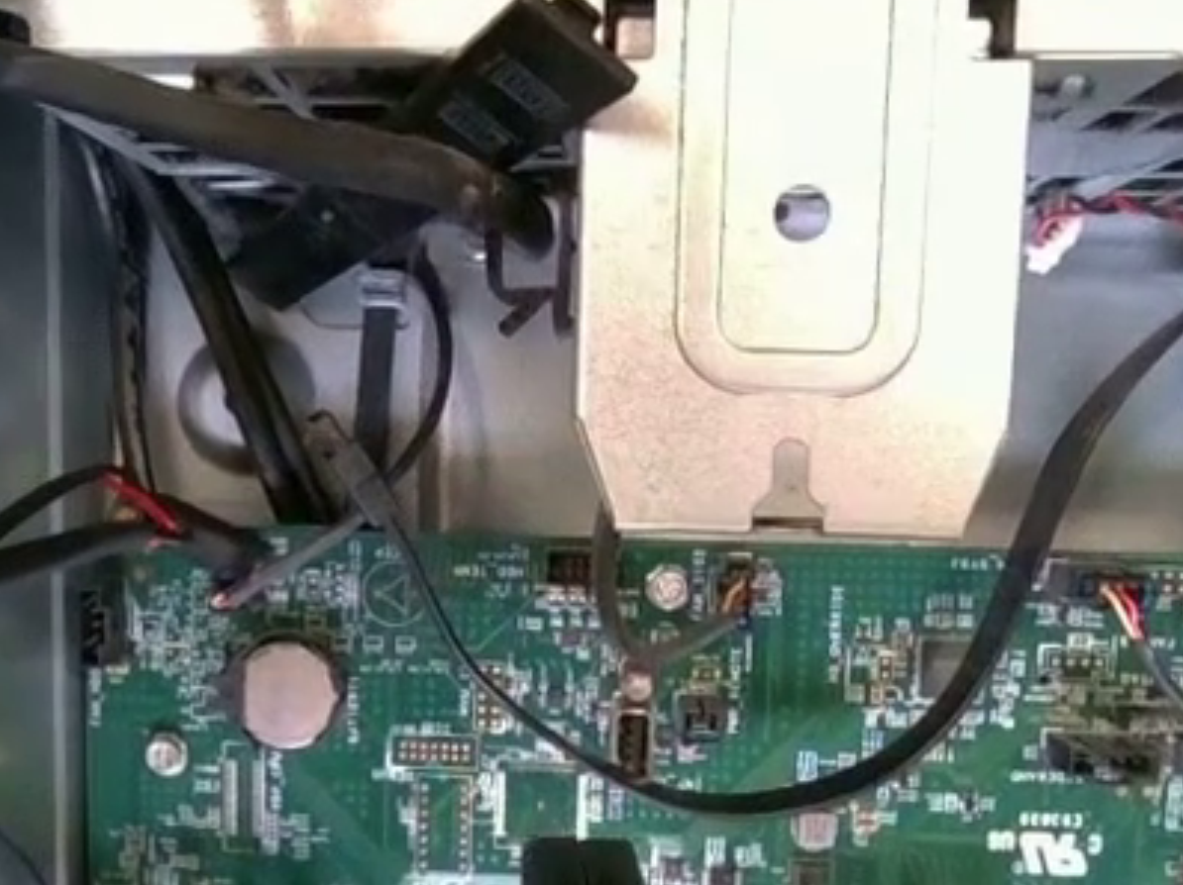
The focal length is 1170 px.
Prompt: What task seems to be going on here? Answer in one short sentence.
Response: The robot seems to be working inside an open computer, perhaps on its cables or parts.

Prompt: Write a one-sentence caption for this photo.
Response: The inside of an open computer case, with a green circuit board, loose black cables and a pale metal plate.

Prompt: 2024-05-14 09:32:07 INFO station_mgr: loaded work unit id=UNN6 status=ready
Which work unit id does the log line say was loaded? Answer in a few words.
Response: UNN6

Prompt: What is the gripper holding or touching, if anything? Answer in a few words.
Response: Nothing that can be seen

Prompt: How far should the jaws open to grab the round coin battery located at 283,696? Measure in centimeters. Number only.
Response: 2.3

